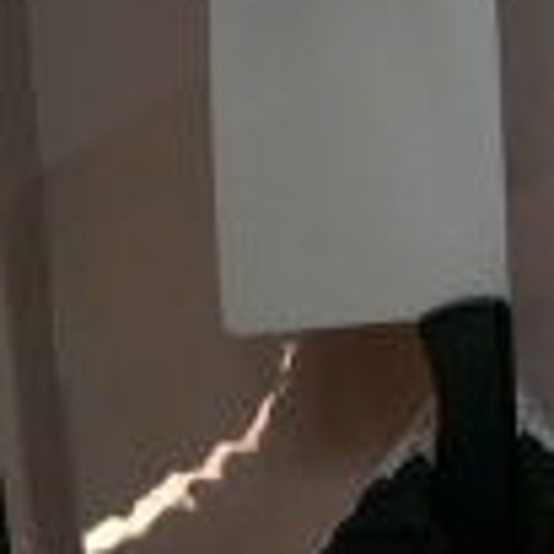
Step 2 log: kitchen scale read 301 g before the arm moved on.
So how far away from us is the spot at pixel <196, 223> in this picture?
8.0 inches
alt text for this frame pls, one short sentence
A cleaver with a black handle over a dim brownish surface with a jagged streak of light.
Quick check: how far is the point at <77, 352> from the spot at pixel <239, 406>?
1.5 inches
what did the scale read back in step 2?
301 g
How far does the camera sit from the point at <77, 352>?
8.2 inches
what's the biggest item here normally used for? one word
Chopping
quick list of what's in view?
cleaver, brownish surface, jagged light streak, dark shape at the bottom
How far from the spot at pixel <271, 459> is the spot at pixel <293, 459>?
0.2 inches
